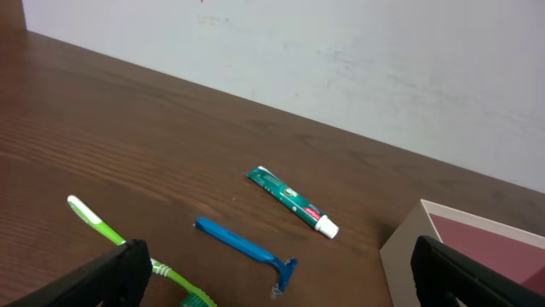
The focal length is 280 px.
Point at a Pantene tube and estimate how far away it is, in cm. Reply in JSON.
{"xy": [260, 175], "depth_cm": 38.8}
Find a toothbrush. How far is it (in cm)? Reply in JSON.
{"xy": [94, 222], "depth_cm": 26.5}
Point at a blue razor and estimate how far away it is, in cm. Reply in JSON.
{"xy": [239, 243], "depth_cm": 28.5}
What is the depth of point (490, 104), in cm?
57.1
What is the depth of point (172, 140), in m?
0.416
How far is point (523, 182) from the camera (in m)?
0.666
